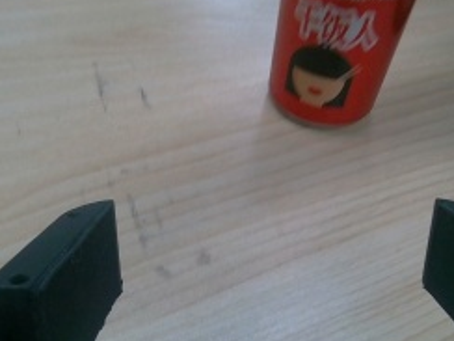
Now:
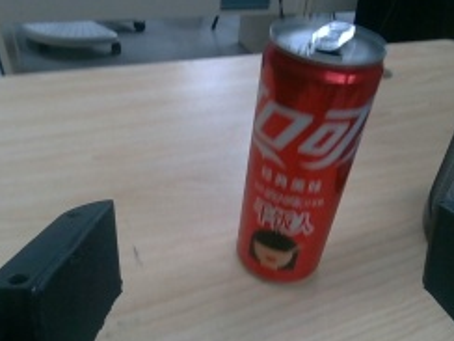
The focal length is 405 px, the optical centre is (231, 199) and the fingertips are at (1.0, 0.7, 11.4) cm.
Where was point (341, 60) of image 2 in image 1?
out of view
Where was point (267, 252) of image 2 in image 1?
[310, 81]
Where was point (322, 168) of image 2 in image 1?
out of view
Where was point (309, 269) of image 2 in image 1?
[363, 108]
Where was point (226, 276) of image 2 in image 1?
[255, 121]
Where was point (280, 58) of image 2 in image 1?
out of view
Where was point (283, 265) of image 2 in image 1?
[331, 100]
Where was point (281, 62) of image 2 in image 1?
out of view
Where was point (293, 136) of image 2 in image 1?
out of view
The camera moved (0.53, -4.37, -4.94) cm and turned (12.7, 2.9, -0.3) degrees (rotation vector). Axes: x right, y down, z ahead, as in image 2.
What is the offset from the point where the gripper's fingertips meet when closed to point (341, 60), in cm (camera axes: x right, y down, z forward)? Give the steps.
Match in image 1: out of view, so can't triangulate
Depth by eye ~ 17.2 cm
Right of the camera = (x - centre x) * depth / focal length = (341 - 231) * 17.2 / 405 = 4.7 cm
Down from the camera = (y - centre y) * depth / focal length = (60 - 199) * 17.2 / 405 = -5.9 cm
Offset = (right, down, depth) - fingertips = (4.7, -5.9, 17.2) - (1.0, 0.7, 11.4) = (3.7, -6.6, 5.8) cm
Between the fingers? no
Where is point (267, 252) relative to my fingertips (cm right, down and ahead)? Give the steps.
Match in image 1: (310, 81)
Lens distortion: small
Without the rotation = (310, 81) rotated by (-12.7, -2.9, 0.3) degrees = (287, 175)
Disparity in y = 175 - 252 = -77 px
Pixels from centre = 175 - 199 = -24 px
Depth = (focal length * move down - pixels from centre * move ahead) / disparity = (405 * (-4.37) - (-24) * (-4.94)) / (-77) = (-1769.85 - 118.56) / (-77) = -1888.41 / (-77) = 24.5 cm
Right of the camera = (x - centre x) * depth / focal length = (267 - 231) * 24.5 / 405 = 2.2 cm
Down from the camera = (y - centre y) * depth / focal length = (252 - 199) * 24.5 / 405 = 3.2 cm
Offset = (right, down, depth) - fingertips = (2.2, 3.2, 24.5) - (1.0, 0.7, 11.4) = (1.2, 2.5, 13.1) cm
Between the fingers? no
